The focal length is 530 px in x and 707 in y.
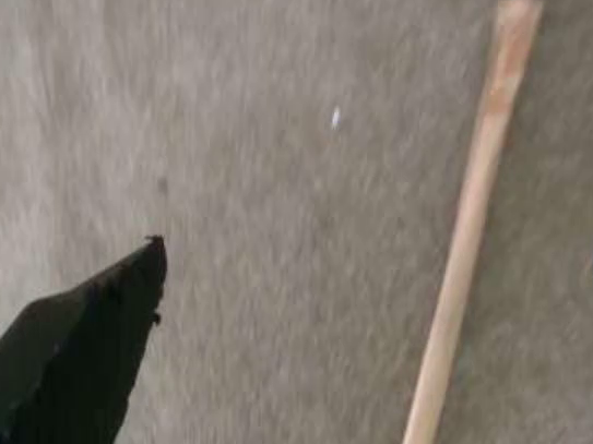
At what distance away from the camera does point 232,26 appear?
30.2cm

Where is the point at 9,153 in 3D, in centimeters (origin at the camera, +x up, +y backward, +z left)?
(3.5, -38.0, 19.5)

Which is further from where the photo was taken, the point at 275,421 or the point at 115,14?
the point at 115,14

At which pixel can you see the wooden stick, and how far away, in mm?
(455, 294), 227 mm

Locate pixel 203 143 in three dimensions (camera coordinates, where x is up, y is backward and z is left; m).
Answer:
(0.033, -0.303, 0.051)

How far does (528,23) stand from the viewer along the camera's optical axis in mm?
226

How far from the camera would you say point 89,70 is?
0.351m

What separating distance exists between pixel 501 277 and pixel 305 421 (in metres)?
0.107

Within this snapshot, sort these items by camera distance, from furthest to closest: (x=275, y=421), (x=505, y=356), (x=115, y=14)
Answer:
(x=115, y=14)
(x=275, y=421)
(x=505, y=356)

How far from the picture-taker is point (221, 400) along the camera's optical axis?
0.919 feet

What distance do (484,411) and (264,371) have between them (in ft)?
0.359

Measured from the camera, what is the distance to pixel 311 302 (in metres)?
0.261

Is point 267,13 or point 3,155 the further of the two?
point 3,155

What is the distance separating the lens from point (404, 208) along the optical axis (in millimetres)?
244

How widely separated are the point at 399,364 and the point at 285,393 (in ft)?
0.197

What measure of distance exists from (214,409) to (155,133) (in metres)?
0.126

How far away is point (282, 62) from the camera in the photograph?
0.284m

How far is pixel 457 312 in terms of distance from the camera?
0.741ft
